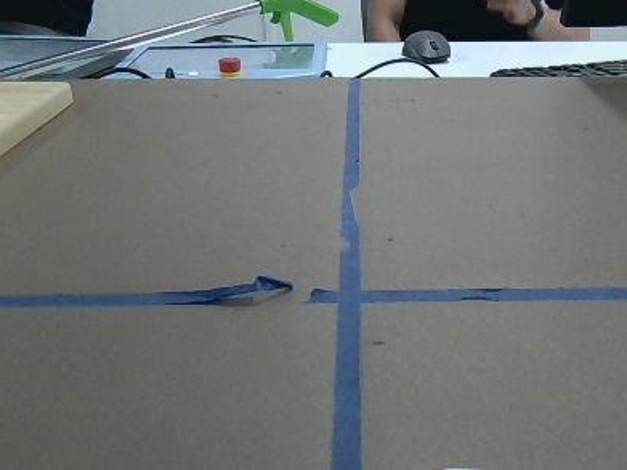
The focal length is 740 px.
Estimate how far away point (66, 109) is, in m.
0.59
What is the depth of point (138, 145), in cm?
51.8
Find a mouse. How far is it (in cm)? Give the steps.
Pixel: (425, 44)
Edge pixels: (403, 47), (449, 47)
Apparent size = 449 - 403 = 46 px
True size ≈ 7.7 cm
Depth = focal length · true size / apparent size = 740 · 7.7 / 46 = 123.9 cm
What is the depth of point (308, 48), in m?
1.14
